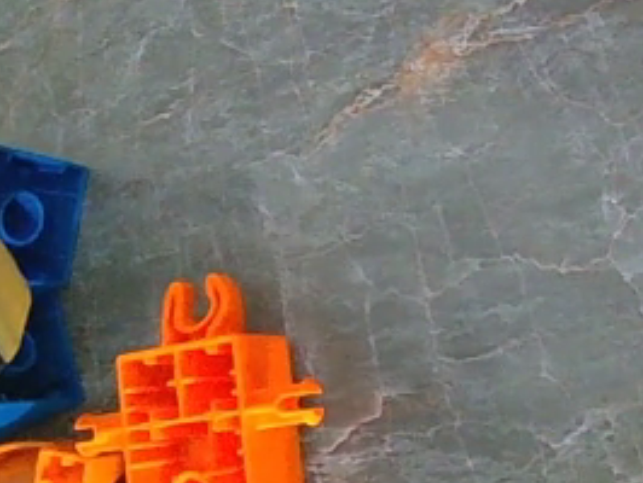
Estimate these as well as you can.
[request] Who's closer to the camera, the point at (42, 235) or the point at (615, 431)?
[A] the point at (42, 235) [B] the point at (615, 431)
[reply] [B]
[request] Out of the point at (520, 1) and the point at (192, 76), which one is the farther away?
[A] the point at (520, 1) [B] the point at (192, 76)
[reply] [B]
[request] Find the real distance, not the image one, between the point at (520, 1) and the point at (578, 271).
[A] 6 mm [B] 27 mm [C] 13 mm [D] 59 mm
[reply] [D]
